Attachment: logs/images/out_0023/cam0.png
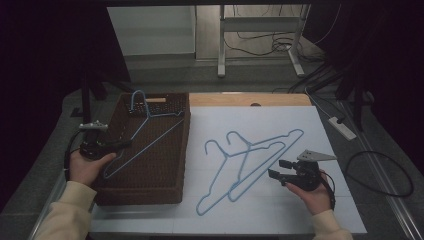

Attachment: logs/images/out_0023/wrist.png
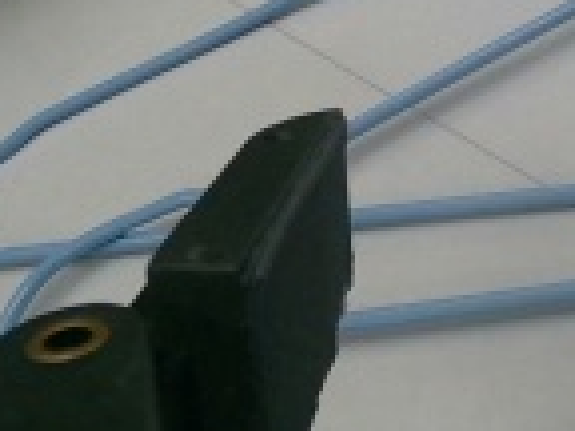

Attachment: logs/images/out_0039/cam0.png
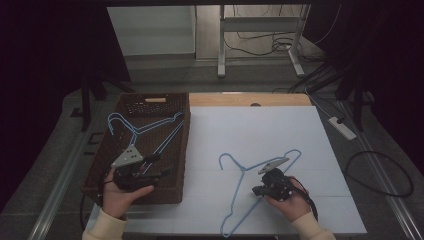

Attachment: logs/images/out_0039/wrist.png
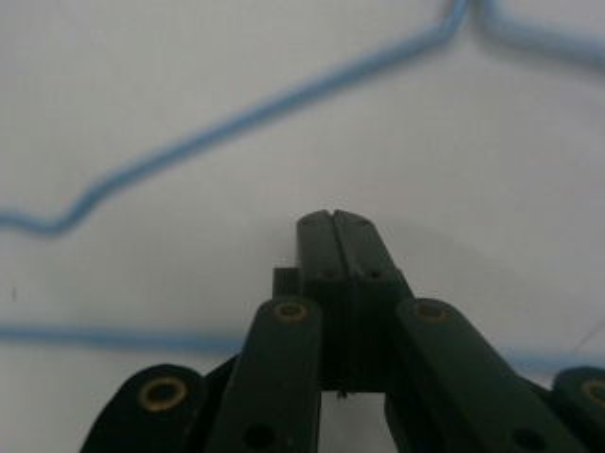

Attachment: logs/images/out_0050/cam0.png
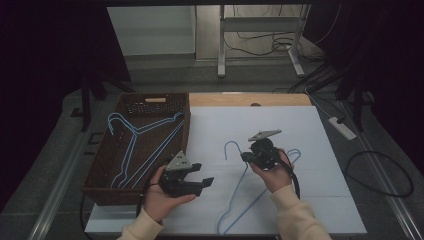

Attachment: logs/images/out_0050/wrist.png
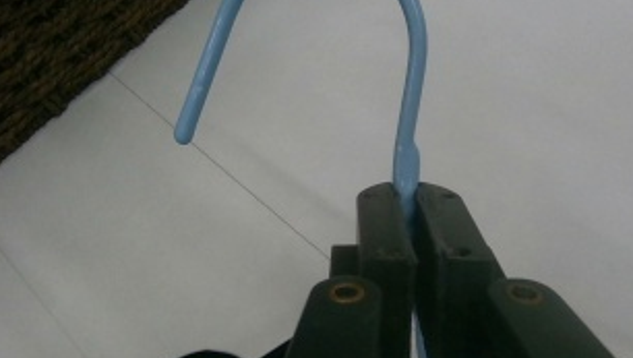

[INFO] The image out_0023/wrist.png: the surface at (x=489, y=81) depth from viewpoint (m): 0.214
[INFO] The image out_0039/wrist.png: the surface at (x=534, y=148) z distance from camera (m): 0.118
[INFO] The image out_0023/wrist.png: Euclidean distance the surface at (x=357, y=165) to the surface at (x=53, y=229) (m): 0.086
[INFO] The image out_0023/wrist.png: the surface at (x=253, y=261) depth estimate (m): 0.075
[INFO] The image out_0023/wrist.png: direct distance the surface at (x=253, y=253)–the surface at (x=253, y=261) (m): 0.001
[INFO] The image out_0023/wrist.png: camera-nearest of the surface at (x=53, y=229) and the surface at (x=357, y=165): surface at (x=357, y=165)
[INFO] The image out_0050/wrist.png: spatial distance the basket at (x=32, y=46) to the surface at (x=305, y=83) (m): 0.123
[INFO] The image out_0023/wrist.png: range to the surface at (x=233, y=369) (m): 0.076
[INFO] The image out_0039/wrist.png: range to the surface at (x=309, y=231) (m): 0.091
